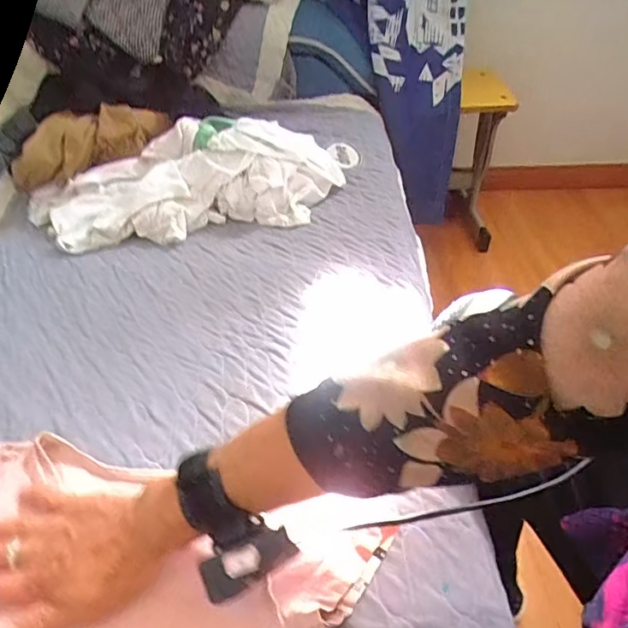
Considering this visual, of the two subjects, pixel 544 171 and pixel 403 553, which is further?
pixel 544 171

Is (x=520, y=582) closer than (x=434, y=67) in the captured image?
Yes

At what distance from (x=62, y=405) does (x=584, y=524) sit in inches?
19.45

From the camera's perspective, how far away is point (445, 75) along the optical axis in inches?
48.61

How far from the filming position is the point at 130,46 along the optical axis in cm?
97.5

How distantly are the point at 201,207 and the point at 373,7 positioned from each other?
67.9 cm

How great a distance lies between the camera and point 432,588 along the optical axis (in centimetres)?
39.9

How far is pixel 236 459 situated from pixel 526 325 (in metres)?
0.22

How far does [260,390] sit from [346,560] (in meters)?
0.19

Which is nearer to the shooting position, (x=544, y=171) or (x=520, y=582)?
(x=520, y=582)

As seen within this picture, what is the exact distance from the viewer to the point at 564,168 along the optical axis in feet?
5.13

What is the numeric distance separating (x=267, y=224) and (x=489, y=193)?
37.13 inches

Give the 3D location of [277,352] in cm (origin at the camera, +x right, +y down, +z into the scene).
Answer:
(-4.1, 4.3, 58.7)

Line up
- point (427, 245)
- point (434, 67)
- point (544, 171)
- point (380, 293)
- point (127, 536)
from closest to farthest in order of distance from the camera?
point (127, 536)
point (380, 293)
point (434, 67)
point (427, 245)
point (544, 171)

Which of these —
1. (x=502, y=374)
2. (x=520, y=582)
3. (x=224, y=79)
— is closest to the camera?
(x=502, y=374)

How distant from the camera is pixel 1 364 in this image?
0.59 metres

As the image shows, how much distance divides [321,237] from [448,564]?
0.47 m

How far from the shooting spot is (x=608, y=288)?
0.24 meters

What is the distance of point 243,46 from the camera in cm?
105.3

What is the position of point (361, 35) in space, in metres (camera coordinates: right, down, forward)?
(0.099, -0.581, 1.095)

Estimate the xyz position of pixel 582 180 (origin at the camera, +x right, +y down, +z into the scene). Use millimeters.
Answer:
(781, -390, 1527)

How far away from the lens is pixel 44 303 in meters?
0.67

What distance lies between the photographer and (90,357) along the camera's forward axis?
1.949 ft
